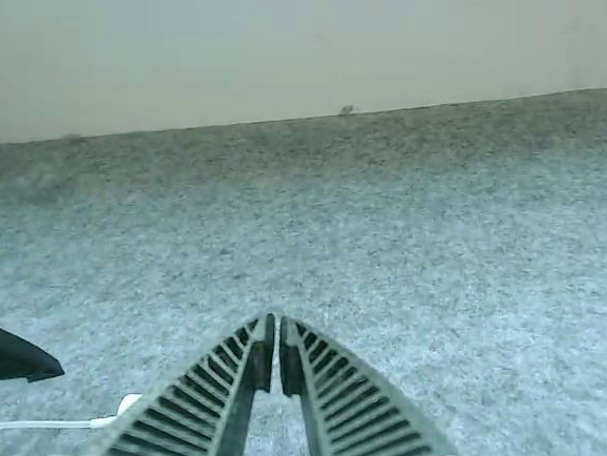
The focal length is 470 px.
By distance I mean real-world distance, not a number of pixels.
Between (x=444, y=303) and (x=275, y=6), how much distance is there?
27.8cm

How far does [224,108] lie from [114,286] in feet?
0.71

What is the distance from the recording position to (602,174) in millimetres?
329

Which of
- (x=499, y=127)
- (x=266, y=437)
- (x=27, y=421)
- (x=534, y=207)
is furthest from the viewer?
(x=499, y=127)

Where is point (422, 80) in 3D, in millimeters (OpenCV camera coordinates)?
(106, -132, 424)

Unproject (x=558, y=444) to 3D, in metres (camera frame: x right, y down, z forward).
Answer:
(0.104, 0.089, 0.192)

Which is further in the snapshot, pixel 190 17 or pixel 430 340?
pixel 190 17

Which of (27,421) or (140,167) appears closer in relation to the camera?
(27,421)

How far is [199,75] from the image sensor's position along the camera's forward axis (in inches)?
16.93

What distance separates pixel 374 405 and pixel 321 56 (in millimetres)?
371

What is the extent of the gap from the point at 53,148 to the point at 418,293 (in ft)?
1.24

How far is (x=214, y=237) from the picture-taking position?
0.33 meters

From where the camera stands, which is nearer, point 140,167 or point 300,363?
point 300,363

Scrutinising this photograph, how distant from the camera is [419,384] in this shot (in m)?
0.22

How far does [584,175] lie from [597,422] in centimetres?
19.2

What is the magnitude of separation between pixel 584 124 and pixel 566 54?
7.0 cm

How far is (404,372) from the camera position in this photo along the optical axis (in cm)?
22.7

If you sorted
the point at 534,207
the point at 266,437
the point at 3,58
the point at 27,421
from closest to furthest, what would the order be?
1. the point at 266,437
2. the point at 27,421
3. the point at 534,207
4. the point at 3,58

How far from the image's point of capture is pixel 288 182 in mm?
367

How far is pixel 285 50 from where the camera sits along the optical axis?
41.3 cm

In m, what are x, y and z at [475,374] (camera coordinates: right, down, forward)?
(0.081, 0.069, 0.221)

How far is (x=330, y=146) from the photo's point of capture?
1.315ft

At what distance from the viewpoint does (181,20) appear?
402 millimetres
